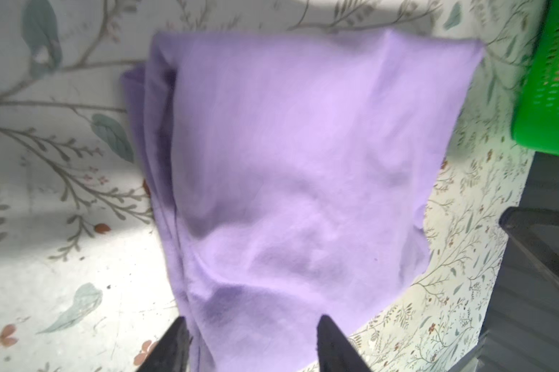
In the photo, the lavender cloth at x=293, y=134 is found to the right of the gripper.
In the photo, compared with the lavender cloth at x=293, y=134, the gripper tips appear lower.
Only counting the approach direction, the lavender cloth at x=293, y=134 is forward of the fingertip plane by 0.057 metres.
